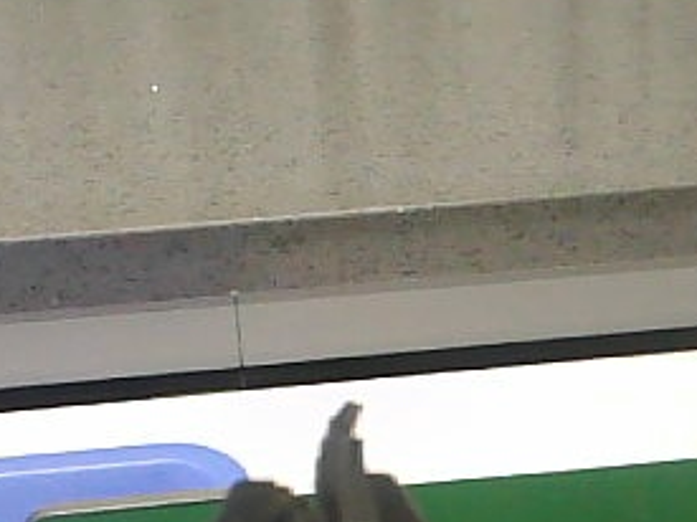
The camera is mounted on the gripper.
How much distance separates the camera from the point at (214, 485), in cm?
Depth: 50.6 centimeters.
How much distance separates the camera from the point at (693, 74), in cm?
Depth: 71.6 centimeters.
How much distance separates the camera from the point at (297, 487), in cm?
Depth: 54.6 centimeters.
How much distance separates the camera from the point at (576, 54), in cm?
Depth: 76.5 centimeters.
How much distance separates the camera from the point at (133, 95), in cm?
Depth: 74.2 centimeters.
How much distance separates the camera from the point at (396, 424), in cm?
Depth: 59.4 centimeters.
